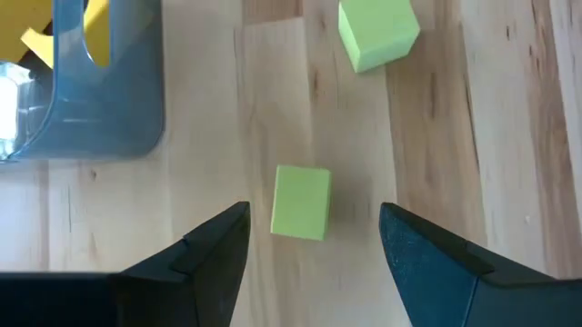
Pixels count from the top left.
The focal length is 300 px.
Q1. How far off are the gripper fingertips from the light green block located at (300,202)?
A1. 1.5in

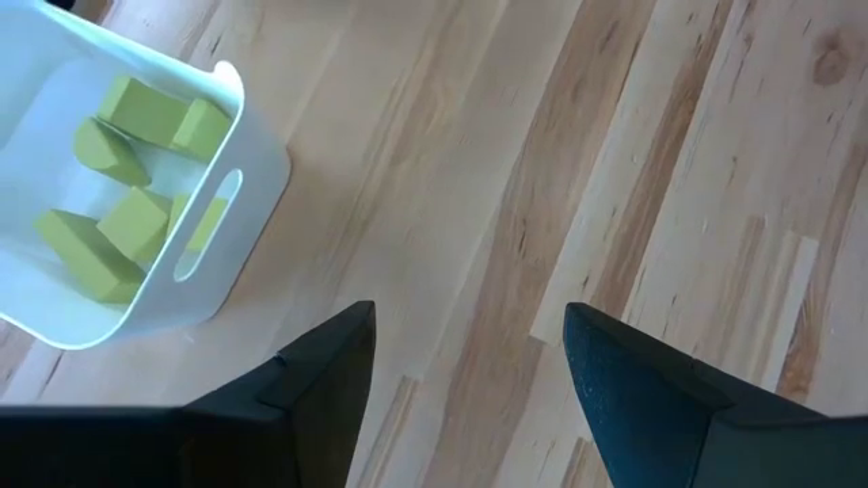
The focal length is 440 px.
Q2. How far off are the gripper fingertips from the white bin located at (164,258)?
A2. 5.6in

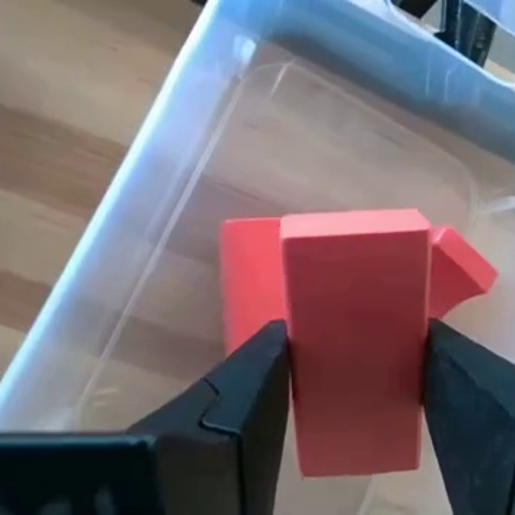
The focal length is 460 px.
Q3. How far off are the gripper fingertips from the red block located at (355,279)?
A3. 0.9in

